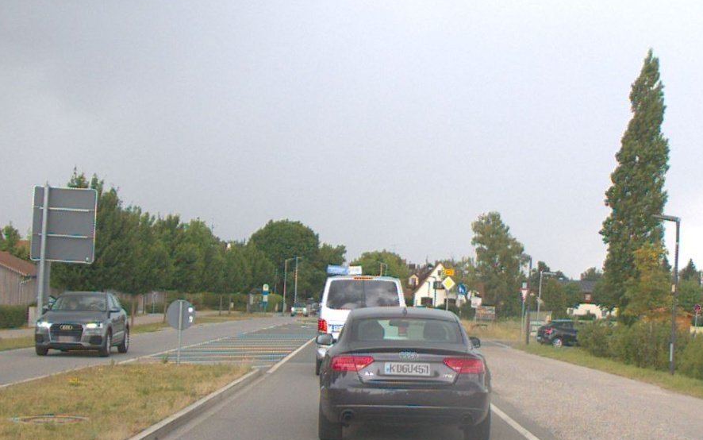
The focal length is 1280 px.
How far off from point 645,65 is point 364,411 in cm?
6148

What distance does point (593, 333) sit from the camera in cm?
5480

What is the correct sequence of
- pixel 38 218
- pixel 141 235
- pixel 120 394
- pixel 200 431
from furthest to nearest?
pixel 141 235 → pixel 38 218 → pixel 120 394 → pixel 200 431

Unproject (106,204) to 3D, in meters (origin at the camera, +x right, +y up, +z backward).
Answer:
(-12.12, 0.73, -63.50)

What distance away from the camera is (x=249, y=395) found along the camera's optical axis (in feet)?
65.9

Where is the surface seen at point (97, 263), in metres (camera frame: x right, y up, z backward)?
(-12.41, -2.03, -62.45)

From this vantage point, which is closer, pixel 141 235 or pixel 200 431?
pixel 200 431

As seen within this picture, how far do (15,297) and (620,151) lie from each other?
36196 mm

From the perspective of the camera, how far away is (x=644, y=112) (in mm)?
70580

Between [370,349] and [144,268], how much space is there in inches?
2476

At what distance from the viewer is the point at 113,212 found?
63131 mm

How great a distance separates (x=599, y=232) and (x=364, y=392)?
60.7 m

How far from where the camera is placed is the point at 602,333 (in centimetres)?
5485

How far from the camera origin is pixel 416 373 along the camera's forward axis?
41.3ft

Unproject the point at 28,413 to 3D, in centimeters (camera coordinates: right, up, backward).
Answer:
(-396, -226, -1562)

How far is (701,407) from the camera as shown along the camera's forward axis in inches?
897

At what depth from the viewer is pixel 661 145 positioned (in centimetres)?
6996

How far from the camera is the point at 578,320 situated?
5594 cm

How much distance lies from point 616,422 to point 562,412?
97cm

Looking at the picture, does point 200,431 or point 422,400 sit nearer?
point 422,400

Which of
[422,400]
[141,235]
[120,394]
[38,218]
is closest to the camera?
[422,400]

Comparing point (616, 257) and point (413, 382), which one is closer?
point (413, 382)

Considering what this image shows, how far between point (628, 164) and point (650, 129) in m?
2.13
